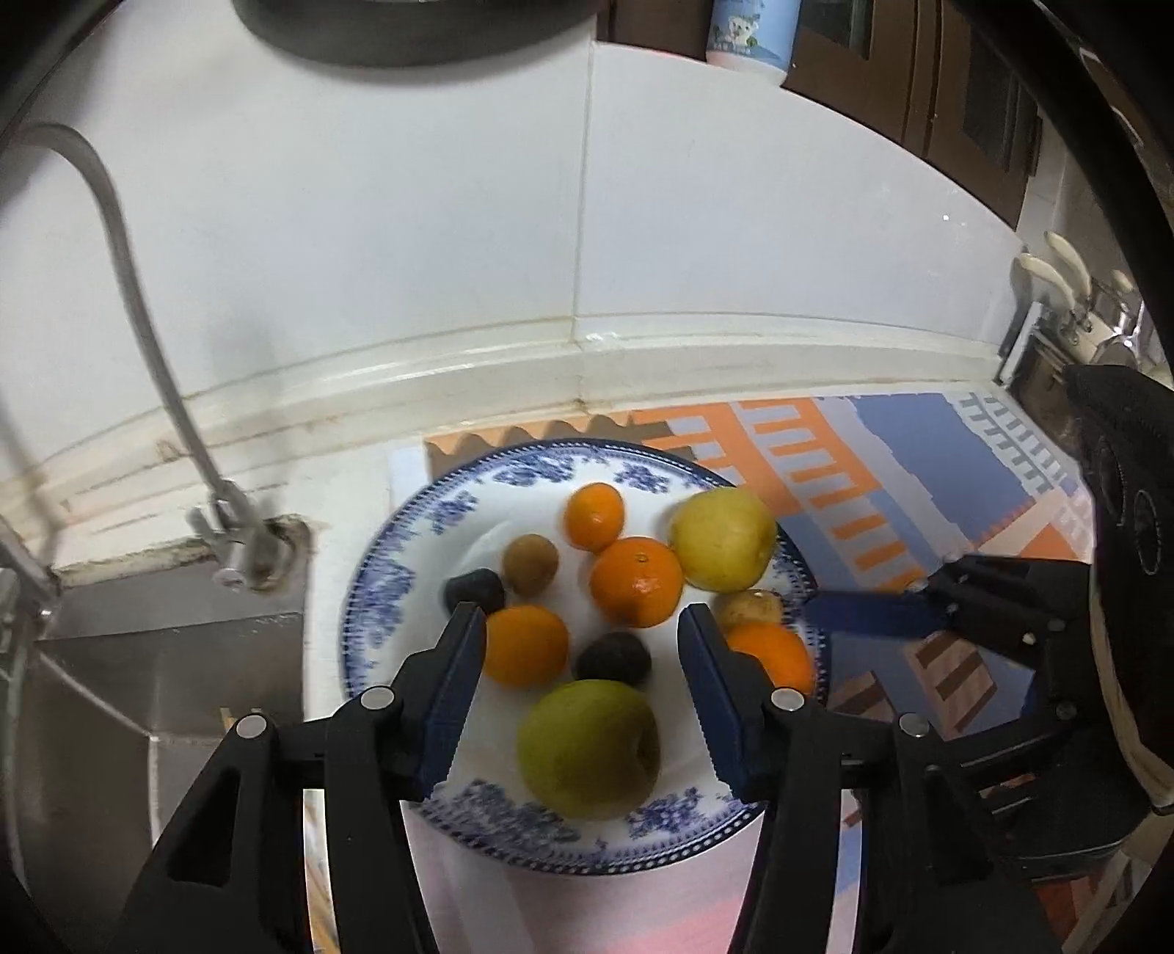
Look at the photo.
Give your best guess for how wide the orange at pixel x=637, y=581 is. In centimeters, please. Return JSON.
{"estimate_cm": 3.9}
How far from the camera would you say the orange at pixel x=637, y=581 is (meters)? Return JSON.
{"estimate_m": 0.176}
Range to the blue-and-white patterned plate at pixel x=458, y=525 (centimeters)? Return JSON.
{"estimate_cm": 22.1}
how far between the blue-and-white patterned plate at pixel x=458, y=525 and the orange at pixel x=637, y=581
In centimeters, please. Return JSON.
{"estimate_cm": 9.7}
